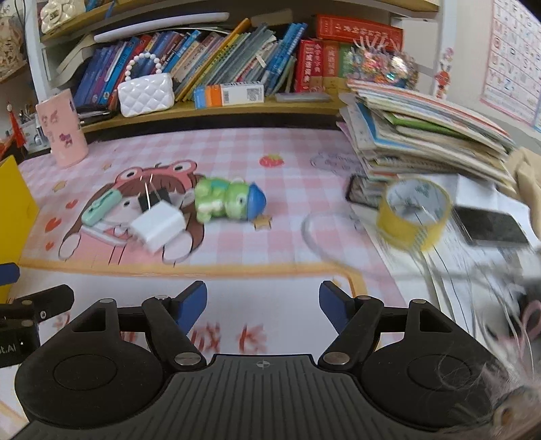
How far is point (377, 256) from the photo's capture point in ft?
0.803

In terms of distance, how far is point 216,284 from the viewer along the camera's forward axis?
0.742ft

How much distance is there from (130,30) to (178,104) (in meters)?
0.224

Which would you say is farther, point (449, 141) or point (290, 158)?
point (290, 158)

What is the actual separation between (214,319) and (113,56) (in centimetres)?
62.5

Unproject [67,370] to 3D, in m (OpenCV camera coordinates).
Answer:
(-0.048, 0.036, 0.041)

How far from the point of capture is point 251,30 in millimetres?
433

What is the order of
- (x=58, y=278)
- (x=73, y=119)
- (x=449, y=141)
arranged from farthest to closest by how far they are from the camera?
1. (x=73, y=119)
2. (x=449, y=141)
3. (x=58, y=278)

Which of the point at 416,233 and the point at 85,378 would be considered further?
the point at 416,233

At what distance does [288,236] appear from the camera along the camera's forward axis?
27.0 cm

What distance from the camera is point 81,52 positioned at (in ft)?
1.221

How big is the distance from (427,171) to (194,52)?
0.512 m

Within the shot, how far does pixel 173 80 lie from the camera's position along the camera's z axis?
0.482 metres

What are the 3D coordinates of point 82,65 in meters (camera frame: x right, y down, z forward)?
(-0.448, -0.400, 0.413)

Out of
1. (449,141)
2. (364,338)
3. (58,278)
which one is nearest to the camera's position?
(364,338)

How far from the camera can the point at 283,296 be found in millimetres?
217

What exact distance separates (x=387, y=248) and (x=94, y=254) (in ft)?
1.100

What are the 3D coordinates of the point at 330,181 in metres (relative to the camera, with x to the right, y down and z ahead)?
(0.096, -0.062, 0.344)

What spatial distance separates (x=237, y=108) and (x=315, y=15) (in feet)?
0.978

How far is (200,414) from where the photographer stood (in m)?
0.038

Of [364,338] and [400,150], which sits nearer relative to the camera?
[364,338]

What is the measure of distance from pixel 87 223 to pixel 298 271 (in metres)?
0.274

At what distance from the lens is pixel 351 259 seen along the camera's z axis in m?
0.244
